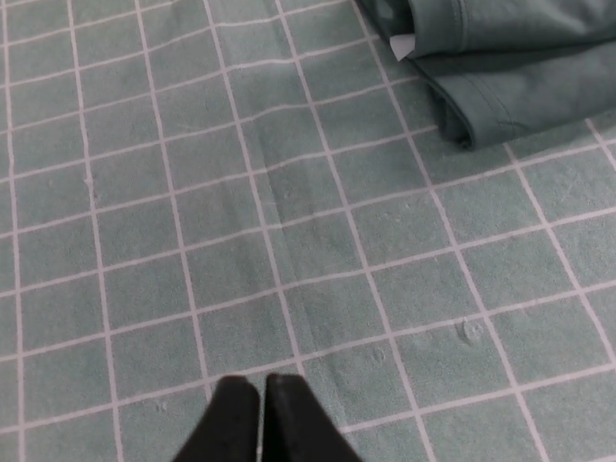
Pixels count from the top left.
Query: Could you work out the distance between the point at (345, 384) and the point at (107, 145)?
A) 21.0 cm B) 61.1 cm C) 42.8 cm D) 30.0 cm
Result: A
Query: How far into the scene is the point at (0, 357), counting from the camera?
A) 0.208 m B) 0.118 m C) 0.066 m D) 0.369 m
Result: D
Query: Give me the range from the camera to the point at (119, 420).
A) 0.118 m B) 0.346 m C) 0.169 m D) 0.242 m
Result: B
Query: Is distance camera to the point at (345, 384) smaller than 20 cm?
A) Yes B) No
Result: B
